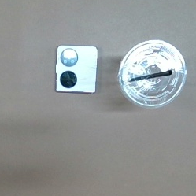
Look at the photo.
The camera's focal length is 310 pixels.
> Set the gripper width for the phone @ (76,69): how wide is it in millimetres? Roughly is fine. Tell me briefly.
Maybe 78 millimeters.
